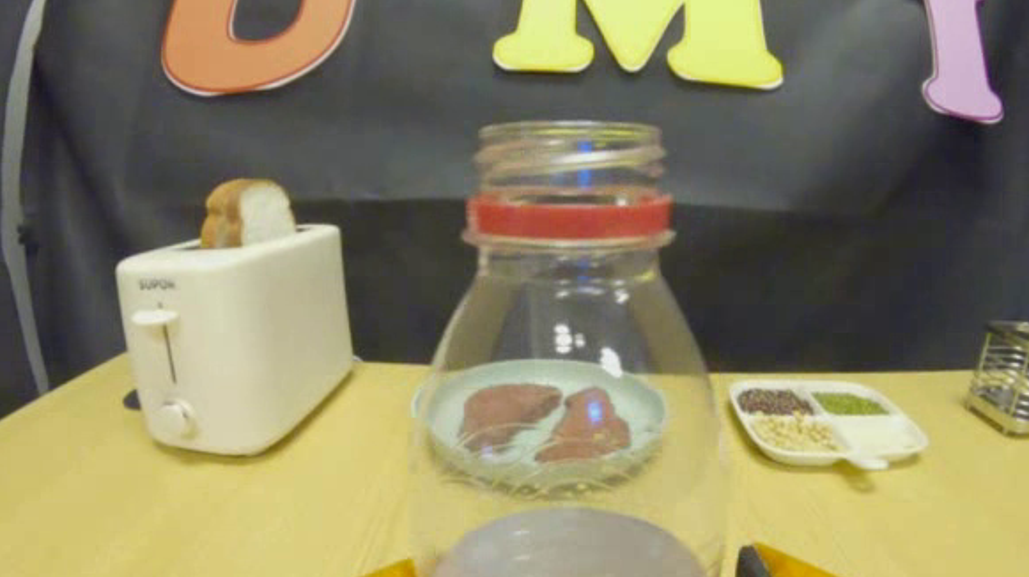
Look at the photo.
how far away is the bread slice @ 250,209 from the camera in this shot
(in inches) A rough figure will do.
15 in
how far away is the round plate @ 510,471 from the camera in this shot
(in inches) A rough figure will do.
3 in
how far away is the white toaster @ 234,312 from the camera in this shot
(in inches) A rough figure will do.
13 in
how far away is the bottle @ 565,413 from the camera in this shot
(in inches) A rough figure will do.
3 in
